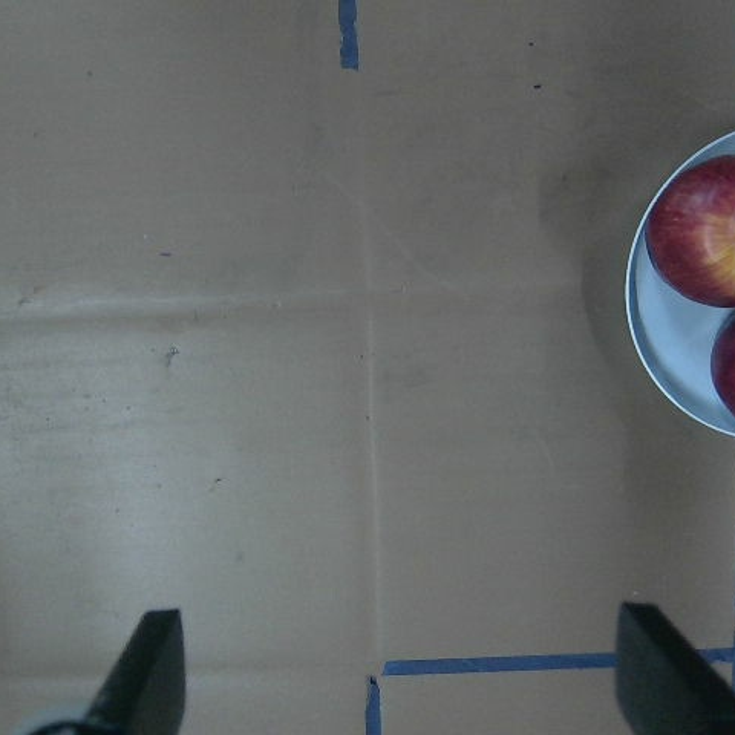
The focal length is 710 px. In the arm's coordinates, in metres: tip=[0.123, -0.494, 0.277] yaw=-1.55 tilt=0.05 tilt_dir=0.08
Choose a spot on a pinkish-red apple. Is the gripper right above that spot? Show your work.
Pinkish-red apple: at (732, 222)
Spot straight below the gripper: (368, 438)
Gap right in the image ~ 0.181 m
Gap up in the image ~ 0.115 m
Image right, in the arm's axes = (cos(yaw), sin(yaw)) = (cos(-1.55), sin(-1.55)) = (0.021, -1.000)
Image up, in the arm's axes = (-sin(yaw), cos(yaw)) = (1.000, 0.021)
Move = gap right * image right + gap up * image up = 0.181 * (0.021, -1.000) + 0.115 * (1.000, 0.021) = (0.119, -0.179) m
New position = tip + move = (0.123, -0.494) + (0.119, -0.179) = (0.242, -0.673) m
Distance to move = sqrt(0.119**2 + (-0.179)**2) = 0.215 m
Lined up (within 0.02 m)? 0.215 >= 0.02, so no
